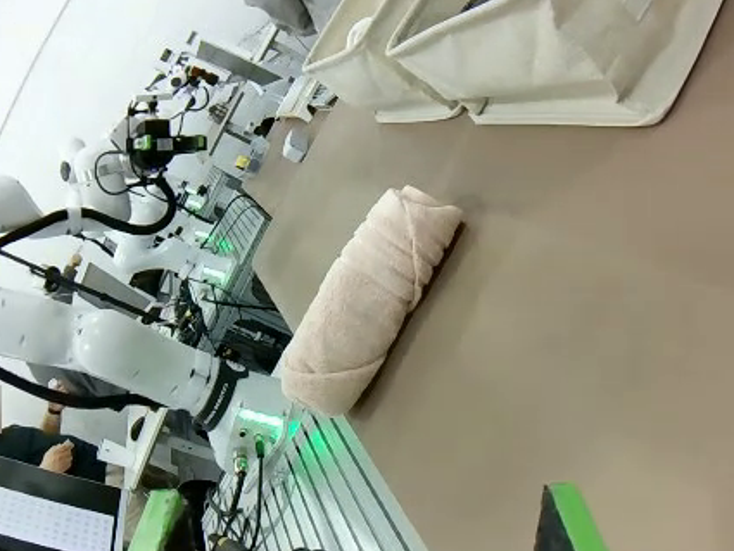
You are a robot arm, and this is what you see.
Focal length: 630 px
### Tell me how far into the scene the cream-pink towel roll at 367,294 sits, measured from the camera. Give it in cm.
around 53.6 cm

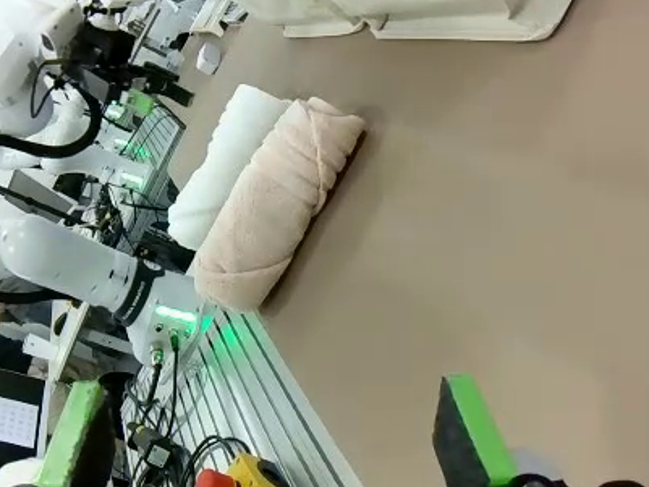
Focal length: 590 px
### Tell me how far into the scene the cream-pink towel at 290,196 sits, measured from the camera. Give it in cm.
around 53.5 cm

